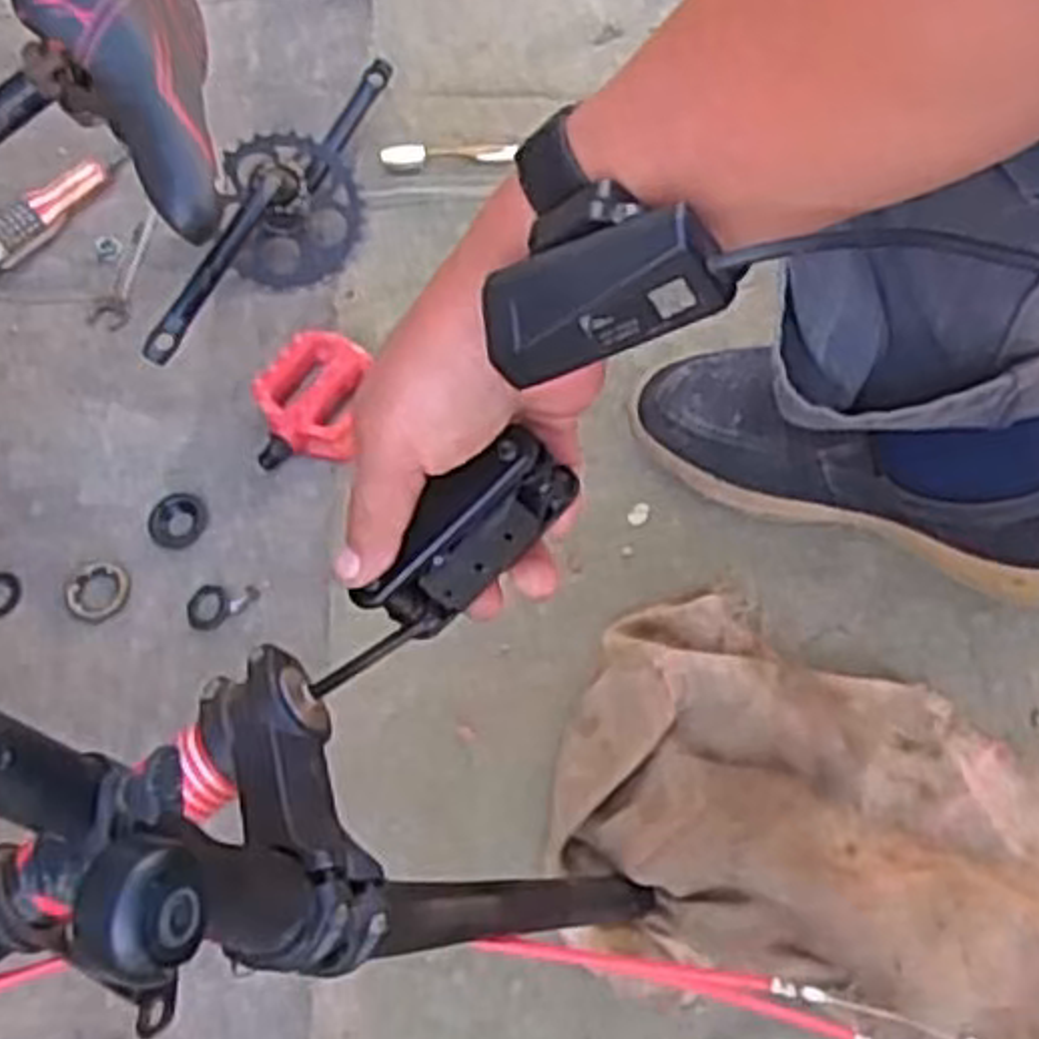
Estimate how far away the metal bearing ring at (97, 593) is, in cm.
78.6
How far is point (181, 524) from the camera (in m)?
0.803
